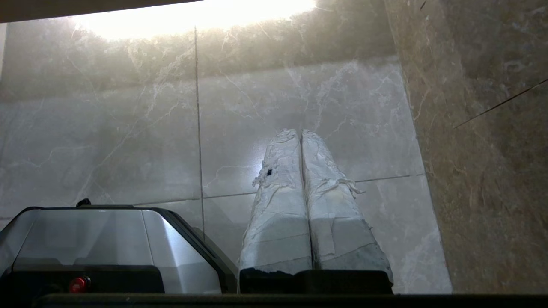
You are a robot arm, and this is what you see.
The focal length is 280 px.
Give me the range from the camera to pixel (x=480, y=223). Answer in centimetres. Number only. 53
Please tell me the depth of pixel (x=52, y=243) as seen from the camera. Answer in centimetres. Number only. 45
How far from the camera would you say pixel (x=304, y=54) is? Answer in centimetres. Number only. 79
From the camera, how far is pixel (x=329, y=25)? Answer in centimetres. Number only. 81
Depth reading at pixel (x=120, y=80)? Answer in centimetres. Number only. 78
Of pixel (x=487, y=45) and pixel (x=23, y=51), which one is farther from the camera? pixel (x=23, y=51)
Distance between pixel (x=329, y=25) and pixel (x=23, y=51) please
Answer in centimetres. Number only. 91
